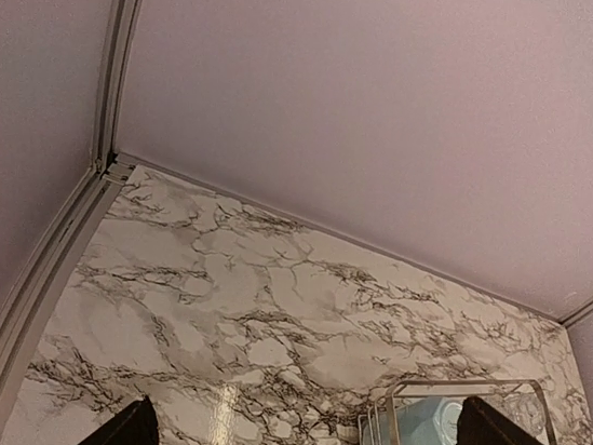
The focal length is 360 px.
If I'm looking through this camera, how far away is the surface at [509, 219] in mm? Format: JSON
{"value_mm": 597}
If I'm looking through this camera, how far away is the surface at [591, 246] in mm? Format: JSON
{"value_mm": 624}
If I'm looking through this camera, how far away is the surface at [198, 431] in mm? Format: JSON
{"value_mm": 334}
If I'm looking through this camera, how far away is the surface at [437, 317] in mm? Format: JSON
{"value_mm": 604}
